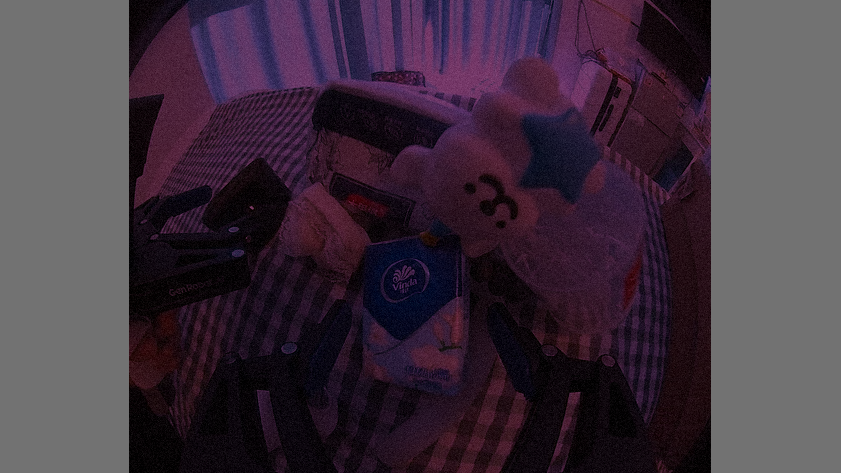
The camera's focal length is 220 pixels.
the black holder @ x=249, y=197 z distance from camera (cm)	13
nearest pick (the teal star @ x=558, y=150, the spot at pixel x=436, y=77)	teal star @ x=558, y=150
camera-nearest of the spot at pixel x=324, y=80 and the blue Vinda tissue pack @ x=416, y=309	blue Vinda tissue pack @ x=416, y=309
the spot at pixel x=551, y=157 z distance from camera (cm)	4
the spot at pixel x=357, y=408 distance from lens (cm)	10
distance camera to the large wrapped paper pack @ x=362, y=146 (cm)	11
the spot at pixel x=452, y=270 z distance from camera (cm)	8
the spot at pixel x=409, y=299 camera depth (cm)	9
